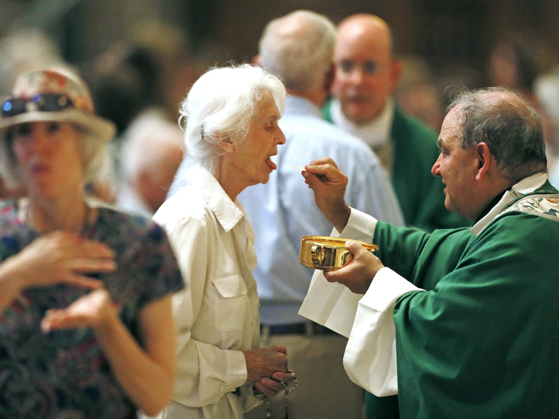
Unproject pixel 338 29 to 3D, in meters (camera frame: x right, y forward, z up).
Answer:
(0.39, 10.04, 1.18)

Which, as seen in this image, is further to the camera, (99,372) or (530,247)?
(530,247)

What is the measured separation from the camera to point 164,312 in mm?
3825

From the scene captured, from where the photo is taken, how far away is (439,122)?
667 inches

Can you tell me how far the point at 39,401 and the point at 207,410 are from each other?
170 centimetres

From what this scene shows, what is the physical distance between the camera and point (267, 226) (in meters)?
7.18

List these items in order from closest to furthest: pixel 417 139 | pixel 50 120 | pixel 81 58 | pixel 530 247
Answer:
1. pixel 50 120
2. pixel 530 247
3. pixel 417 139
4. pixel 81 58

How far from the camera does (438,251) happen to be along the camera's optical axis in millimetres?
6057

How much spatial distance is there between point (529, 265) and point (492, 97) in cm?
70

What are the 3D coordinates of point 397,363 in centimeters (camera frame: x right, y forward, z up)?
(41, 530, -53)

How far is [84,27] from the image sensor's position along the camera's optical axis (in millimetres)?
21022

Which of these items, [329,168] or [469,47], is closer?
[329,168]

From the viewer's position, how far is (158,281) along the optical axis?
3792mm

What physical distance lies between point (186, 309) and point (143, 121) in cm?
596

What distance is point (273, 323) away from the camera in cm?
710

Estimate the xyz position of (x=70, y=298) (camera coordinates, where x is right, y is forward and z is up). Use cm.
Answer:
(-49, 359, -21)

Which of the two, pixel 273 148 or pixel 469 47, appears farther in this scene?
pixel 469 47

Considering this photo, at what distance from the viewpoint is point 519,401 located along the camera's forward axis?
495 centimetres

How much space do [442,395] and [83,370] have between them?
1784mm

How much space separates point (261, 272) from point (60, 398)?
3.52m

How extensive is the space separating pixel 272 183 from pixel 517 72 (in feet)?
25.8

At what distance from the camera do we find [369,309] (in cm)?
543

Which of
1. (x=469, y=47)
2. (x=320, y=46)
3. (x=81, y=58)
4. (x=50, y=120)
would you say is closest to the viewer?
(x=50, y=120)
